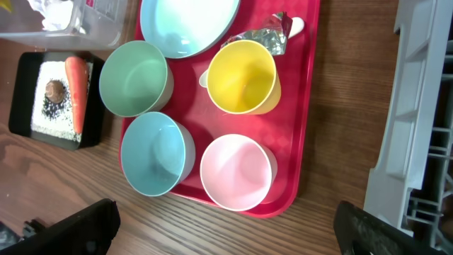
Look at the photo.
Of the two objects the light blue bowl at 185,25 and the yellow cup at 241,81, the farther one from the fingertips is the light blue bowl.
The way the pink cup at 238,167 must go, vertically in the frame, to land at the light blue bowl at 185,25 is up.
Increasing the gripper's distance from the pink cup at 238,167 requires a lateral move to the left.
